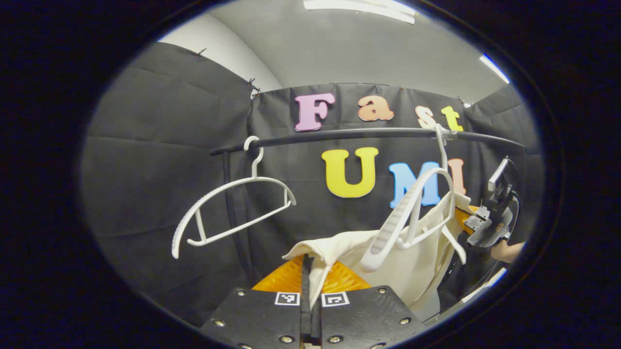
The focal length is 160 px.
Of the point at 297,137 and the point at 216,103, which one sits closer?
the point at 297,137

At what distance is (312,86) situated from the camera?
103.5 cm

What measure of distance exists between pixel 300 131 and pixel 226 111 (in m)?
0.53

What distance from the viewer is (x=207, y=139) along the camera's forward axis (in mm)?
695

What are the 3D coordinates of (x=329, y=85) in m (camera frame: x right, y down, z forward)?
(0.153, -0.828, 1.018)

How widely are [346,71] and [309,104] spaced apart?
1.81m

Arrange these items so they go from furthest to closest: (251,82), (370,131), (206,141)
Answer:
1. (251,82)
2. (206,141)
3. (370,131)

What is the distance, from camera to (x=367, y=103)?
942 mm

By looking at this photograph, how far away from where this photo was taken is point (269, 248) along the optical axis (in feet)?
2.85

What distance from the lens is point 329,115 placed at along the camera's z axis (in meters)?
0.99

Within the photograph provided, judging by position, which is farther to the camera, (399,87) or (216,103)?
(399,87)

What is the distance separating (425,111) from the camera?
812mm

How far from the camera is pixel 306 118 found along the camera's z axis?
1001 mm

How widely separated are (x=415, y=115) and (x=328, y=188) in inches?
34.19

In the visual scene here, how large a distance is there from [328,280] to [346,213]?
81.8 centimetres

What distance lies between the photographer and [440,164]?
0.78 metres

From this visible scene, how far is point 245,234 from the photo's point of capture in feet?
2.86

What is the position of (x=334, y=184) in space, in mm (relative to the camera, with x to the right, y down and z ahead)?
(142, 51, 902)

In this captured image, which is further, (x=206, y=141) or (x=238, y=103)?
(x=238, y=103)

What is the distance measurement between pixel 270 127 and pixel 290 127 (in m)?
0.15

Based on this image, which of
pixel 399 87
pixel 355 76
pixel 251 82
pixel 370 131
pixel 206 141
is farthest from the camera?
pixel 355 76

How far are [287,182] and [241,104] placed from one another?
0.76 meters

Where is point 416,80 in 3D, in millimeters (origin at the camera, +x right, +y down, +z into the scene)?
(1827, -1889, 1667)
